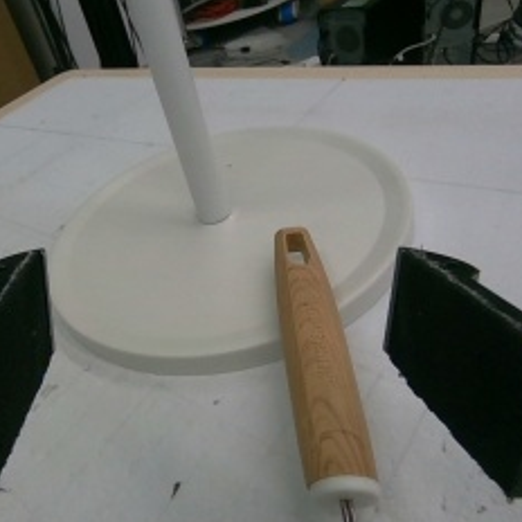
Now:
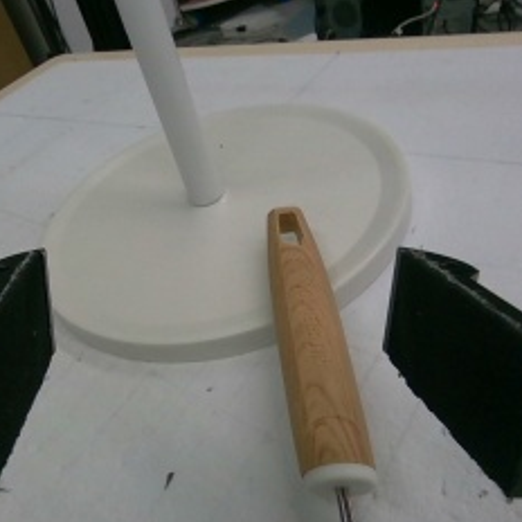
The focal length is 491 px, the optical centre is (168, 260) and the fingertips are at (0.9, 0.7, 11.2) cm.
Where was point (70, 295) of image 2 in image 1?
[78, 307]
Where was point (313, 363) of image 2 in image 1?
[320, 379]
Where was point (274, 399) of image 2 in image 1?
[280, 412]
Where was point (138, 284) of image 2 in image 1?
[146, 298]
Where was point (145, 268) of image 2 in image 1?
[153, 283]
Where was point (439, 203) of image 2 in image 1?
[441, 229]
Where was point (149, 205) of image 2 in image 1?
[158, 222]
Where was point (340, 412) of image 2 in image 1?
[346, 427]
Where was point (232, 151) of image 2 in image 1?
[241, 171]
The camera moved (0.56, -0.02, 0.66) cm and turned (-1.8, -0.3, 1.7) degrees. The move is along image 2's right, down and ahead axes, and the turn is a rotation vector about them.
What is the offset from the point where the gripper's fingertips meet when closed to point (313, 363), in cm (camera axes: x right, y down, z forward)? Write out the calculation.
In image 1: (320, 379)
Lens distortion: small, but there's too little parallax to triangulate reliably
Estimated depth ≈ 15.5 cm
Right of the camera = (x − centre x) × depth ÷ focal length = (313 − 168) × 15.5 ÷ 491 = 4.6 cm
Down from the camera = (y − centre y) × depth ÷ focal length = (363 − 260) × 15.5 ÷ 491 = 3.3 cm
From the fingertips = (right, down, depth) − fingertips = (4.6, 3.3, 15.5) − (0.9, 0.7, 11.2) = (3.7, 2.6, 4.3) cm
Is that point where the fingertips would close? no
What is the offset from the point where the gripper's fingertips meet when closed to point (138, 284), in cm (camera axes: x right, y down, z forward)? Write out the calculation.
In image 1: (146, 298)
Lens distortion: small
With the camera's turn undone = (146, 298) rotated by (1.8, 0.3, -1.7) degrees = (150, 283)
Parallax in x = 150 − 138 = 12 px
Pixels from centre = 150 − 168 = -18 px
Depth = (focal length × move right − pixels from centre × move ahead) ÷ parallax = (491 × 0.56 − (-18) × 0.66) ÷ 12 = (274.96 − (-11.88)) ÷ 12 = 286.84 ÷ 12 = 23.9 cm
Right of the camera = (x − centre x) × depth ÷ focal length = (138 − 168) × 23.9 ÷ 491 = -1.5 cm
Down from the camera = (y − centre y) × depth ÷ focal length = (284 − 260) × 23.9 ÷ 491 = 1.2 cm
From the fingertips = (right, down, depth) − fingertips = (-1.5, 1.2, 23.9) − (0.9, 0.7, 11.2) = (-2.4, 0.5, 12.7) cm
Is that point where the fingertips would close? no
